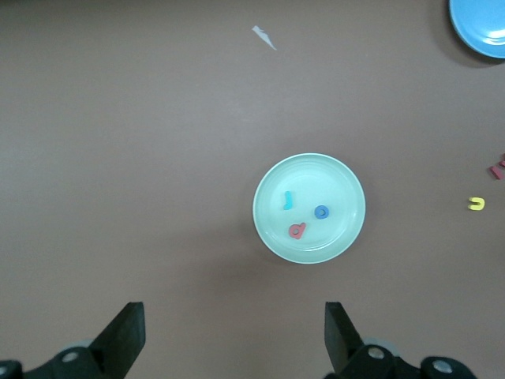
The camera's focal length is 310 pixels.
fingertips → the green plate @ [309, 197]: 41.0 cm
